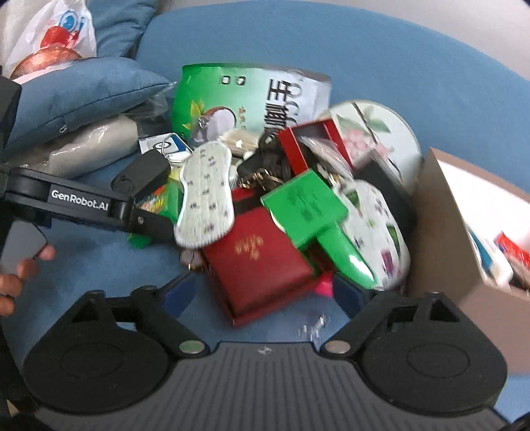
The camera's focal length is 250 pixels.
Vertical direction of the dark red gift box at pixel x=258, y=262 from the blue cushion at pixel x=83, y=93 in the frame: down
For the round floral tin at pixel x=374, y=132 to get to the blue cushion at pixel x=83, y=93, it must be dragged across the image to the left.
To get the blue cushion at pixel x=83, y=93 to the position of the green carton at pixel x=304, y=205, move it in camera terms 28 cm to the right, 16 cm down and 1 cm back.
